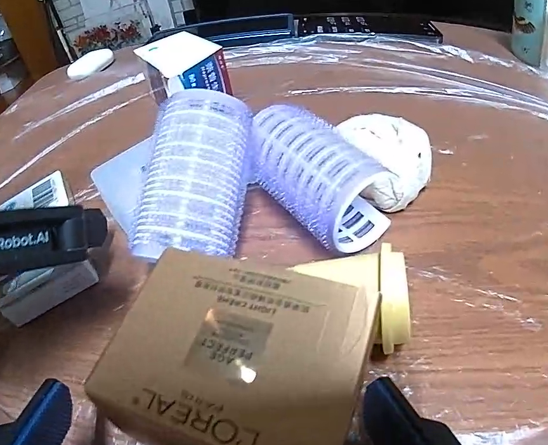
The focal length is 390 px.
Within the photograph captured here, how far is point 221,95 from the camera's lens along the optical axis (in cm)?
15.0

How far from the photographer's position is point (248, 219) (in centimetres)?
18.6

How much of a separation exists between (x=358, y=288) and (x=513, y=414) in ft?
0.284

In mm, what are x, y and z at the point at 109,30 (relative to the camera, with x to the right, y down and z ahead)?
(-594, -768, 1282)

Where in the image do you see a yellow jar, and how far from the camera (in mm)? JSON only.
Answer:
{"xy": [391, 298], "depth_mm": 117}

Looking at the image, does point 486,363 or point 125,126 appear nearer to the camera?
point 486,363

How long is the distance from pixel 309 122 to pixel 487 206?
9.7 centimetres

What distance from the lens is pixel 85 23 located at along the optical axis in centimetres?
146.7

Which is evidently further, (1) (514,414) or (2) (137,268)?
(2) (137,268)

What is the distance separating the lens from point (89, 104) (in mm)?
320

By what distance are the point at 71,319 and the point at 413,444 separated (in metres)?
0.149

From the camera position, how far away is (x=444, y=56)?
0.303 m

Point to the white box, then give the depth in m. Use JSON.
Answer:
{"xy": [43, 291], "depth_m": 0.153}

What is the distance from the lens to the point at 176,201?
13.9cm

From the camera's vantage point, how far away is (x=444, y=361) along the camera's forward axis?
126mm

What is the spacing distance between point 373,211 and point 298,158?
4.2cm

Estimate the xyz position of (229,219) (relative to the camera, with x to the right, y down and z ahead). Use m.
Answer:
(-0.017, -0.001, 0.147)

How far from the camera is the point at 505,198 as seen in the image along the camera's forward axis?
17.8cm

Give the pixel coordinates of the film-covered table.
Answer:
(524, 248)

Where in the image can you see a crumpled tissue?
[391,159]

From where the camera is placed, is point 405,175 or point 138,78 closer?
point 405,175
